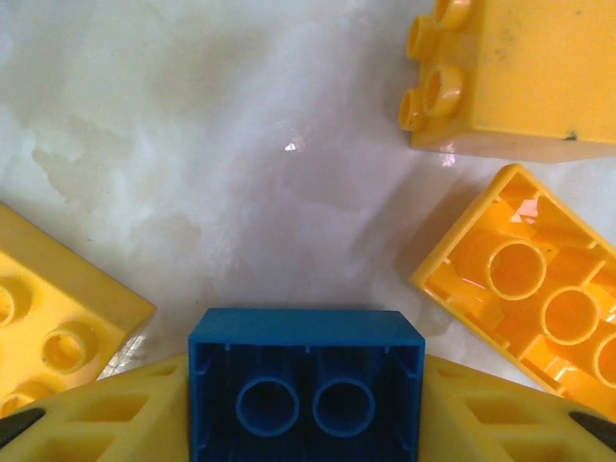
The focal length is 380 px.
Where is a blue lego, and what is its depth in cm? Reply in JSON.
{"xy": [306, 385], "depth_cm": 8.5}
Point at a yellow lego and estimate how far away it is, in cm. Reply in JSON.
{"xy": [518, 74], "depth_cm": 6.2}
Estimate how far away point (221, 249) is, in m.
0.096
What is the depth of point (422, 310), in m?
0.099
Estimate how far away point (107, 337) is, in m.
0.079
